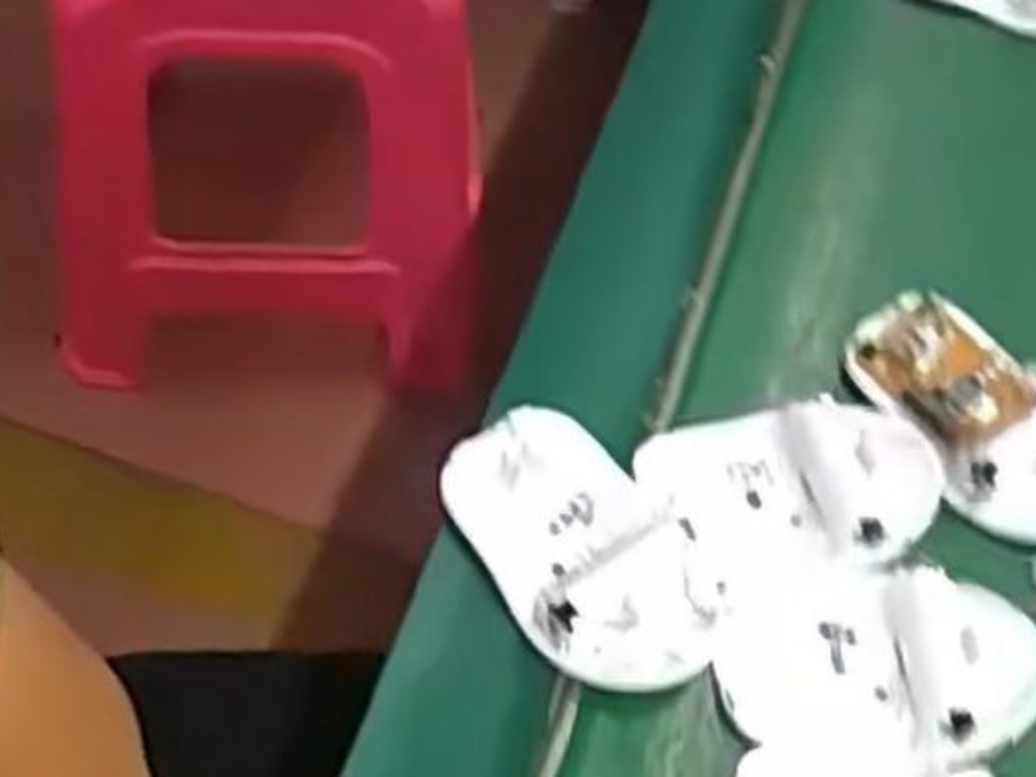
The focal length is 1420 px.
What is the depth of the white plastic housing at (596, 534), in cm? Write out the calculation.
Edges: (497, 419), (674, 690)
Real size ≈ 9.9 cm
Apparent size = sqrt((674 - 497)^2 + (690 - 419)^2) = 324 px
Depth = focal length * real size / apparent size = 1420 * 9.9 / 324 = 43.4 cm
